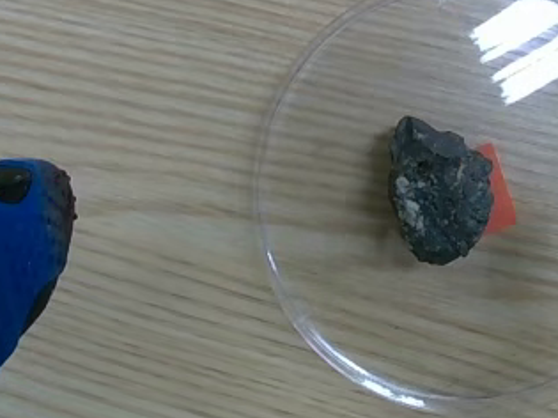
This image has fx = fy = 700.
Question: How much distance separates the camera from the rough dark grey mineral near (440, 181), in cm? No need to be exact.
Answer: 14 centimetres, roughly.

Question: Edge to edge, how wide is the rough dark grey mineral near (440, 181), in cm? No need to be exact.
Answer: Maybe 2 centimetres.

